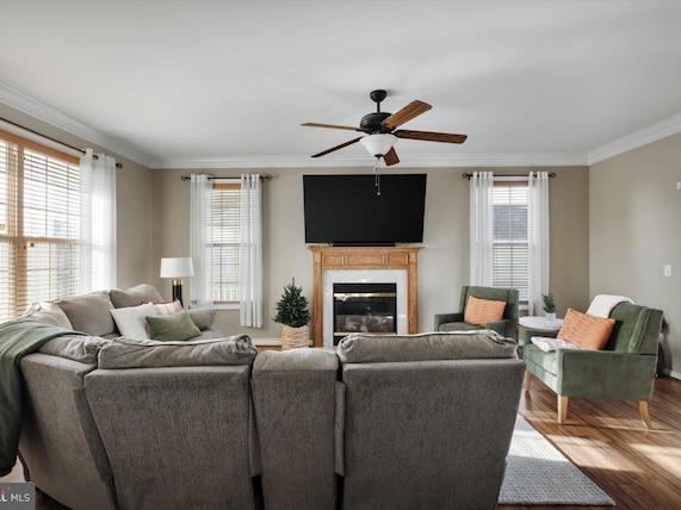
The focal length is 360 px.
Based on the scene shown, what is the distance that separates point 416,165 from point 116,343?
4450mm

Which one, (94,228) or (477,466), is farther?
(94,228)

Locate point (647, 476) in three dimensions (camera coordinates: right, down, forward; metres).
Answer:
(1.81, 1.31, 2.19)

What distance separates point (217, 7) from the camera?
201 centimetres

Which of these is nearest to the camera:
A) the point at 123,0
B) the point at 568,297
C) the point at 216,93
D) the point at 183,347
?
the point at 183,347

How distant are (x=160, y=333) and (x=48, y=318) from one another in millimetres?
960

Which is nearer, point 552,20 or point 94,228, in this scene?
point 552,20

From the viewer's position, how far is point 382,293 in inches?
202

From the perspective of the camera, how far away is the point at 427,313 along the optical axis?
5216 mm

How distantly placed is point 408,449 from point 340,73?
8.24 feet

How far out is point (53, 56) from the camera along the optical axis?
8.23 feet

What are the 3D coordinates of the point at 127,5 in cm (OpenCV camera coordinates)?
(-117, -137, 198)

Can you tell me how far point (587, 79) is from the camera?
291 cm

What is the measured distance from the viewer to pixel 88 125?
12.7ft

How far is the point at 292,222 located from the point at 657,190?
4345 millimetres

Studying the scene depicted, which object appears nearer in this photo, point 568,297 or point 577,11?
point 577,11

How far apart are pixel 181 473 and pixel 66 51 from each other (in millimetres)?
2759

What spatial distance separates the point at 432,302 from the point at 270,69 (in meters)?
3.73

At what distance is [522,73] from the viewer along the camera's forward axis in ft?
9.22

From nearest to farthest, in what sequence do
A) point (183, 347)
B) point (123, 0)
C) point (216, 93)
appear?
point (183, 347), point (123, 0), point (216, 93)

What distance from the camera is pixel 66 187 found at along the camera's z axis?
12.2 ft

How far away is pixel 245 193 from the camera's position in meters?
5.10

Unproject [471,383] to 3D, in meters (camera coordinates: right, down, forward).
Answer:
(0.55, 0.54, 1.55)
